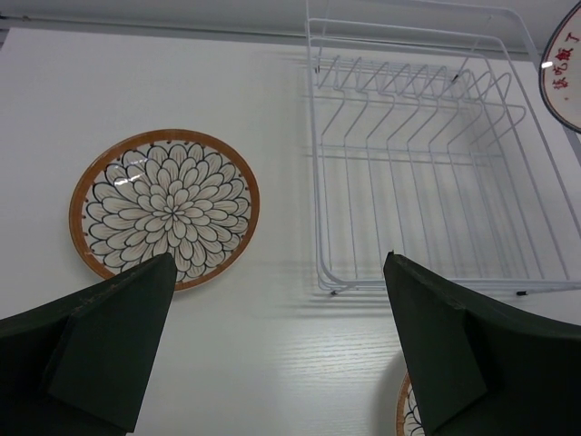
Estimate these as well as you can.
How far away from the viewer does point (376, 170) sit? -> It's roughly 49.2 cm from the lens.
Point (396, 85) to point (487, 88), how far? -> They're about 15.1 cm apart.
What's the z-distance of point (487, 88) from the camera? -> Estimated at 57.9 cm.
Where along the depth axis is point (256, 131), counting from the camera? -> I'd estimate 49.8 cm.
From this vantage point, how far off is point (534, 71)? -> Looks like 64.0 cm.
